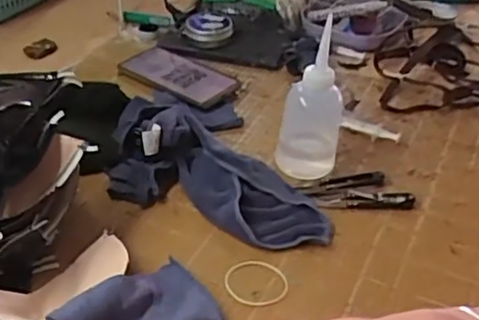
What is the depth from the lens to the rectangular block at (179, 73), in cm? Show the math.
Edges: (133, 56), (230, 98)
Real size across the view ≈ 13.9 cm
Size in pixels = √((230 − 133)² + (98 − 56)²) = 106 px
Focal length ≈ 610 px
Distance from the camera = focal length × real size ÷ size in pixels = 610 × 13.9 ÷ 106 = 80.0 cm
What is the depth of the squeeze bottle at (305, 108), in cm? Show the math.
Edges: (331, 13), (301, 182)
Real size across the view ≈ 17.7 cm
Size in pixels = √((331 − 301)² + (182 − 13)²) = 172 px
Distance from the camera = focal length × real size ÷ size in pixels = 610 × 17.7 ÷ 172 = 62.8 cm
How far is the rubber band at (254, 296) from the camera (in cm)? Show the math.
Edges: (223, 284), (289, 284)
Real size across the view ≈ 6.0 cm
Size in pixels = 289 − 223 = 66 px
Distance from the camera = focal length × real size ÷ size in pixels = 610 × 6.0 ÷ 66 = 55.5 cm
